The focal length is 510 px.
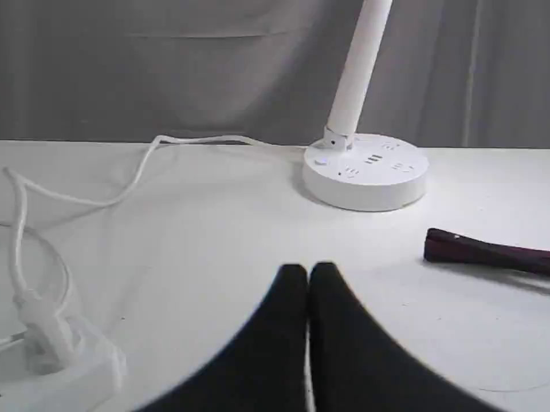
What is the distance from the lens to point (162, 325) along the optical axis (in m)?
0.410

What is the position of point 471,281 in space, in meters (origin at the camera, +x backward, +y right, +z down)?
(-0.442, 0.169, 0.065)

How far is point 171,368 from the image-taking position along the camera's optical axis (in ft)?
1.226

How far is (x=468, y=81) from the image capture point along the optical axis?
133.9cm

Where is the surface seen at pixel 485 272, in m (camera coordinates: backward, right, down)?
(-0.451, 0.185, 0.059)

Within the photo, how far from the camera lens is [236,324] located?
0.409m

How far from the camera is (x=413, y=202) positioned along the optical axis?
1.832 ft

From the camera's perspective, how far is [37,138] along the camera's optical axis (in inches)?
61.79

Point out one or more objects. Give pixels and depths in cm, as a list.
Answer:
- white power strip (27, 378): 32.8 cm

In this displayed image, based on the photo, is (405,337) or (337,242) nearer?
(405,337)

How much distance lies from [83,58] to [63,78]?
0.286 ft

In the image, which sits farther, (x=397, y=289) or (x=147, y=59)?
(x=147, y=59)

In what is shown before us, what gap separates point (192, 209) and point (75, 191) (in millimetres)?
144

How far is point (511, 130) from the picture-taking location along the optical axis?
138.8cm

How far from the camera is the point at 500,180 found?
596 mm

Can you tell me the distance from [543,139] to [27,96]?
1.458 meters

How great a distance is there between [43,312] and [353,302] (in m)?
0.290

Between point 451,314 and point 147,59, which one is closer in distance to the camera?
point 451,314
